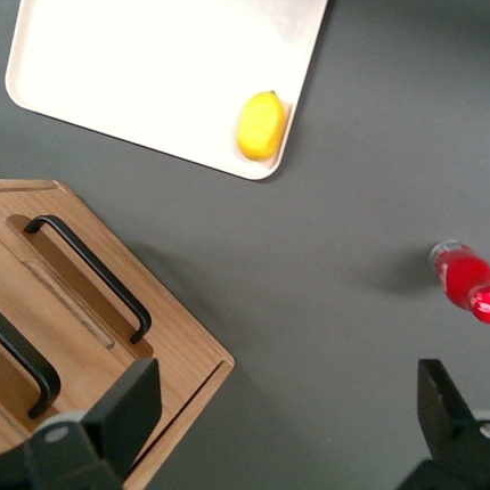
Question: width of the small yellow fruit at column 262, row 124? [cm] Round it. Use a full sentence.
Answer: For the small yellow fruit at column 262, row 124, the width is 5 cm.

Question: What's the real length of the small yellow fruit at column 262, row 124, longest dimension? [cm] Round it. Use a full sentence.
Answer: Physically, the small yellow fruit at column 262, row 124 is about 8 cm in length.

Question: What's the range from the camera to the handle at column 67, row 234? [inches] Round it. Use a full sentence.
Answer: The depth of the handle at column 67, row 234 is 18 in.

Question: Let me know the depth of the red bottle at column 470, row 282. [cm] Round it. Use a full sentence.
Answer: The range from the camera to the red bottle at column 470, row 282 is 39 cm.

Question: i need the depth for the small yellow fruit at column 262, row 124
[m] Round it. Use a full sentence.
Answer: In camera coordinates, the small yellow fruit at column 262, row 124 has a depth of 0.50 m.

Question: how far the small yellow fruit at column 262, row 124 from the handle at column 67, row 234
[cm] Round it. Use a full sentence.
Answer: A string stretched from the small yellow fruit at column 262, row 124 to the handle at column 67, row 234 would measure 24 cm.

